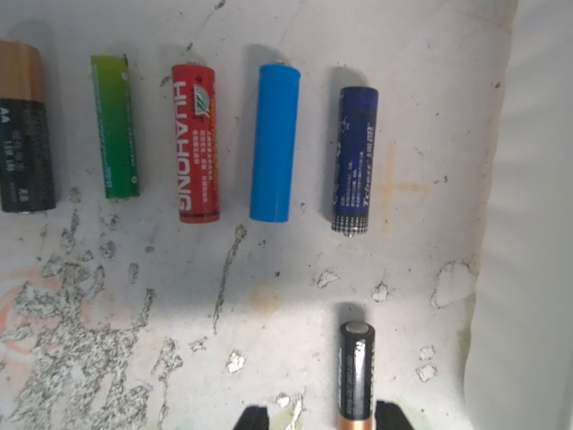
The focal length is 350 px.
<question>how much do we translate the arm in the plane perpendicular to the gripper's axis to target the dark battery at [357, 97]
I need it in cm.</question>
<answer>Right 1.2 cm, up 6.6 cm.</answer>
<question>Measure how far the black-and-copper Duracell battery at [12, 61] sits above or below the gripper's centerline in the wrist view. I need it in cm.</question>
<answer>Up 7.8 cm.</answer>
<question>Which side would I find the black-and-copper Duracell battery at [12, 61] on relative to my fingers, left or right?</question>
<answer>Left.</answer>
<question>Give me the range from the camera to the black-and-gold battery at [354, 331]. I need it in cm.</question>
<answer>13.2 cm.</answer>
<question>Looking at the image, how far left or right of the fingertips is the black-and-gold battery at [354, 331]? I need it in cm.</question>
<answer>Right 1.2 cm.</answer>
<question>Along the approach axis only, how far from the fingertips to the dark battery at [357, 97]? I need it in cm.</question>
<answer>5.7 cm.</answer>
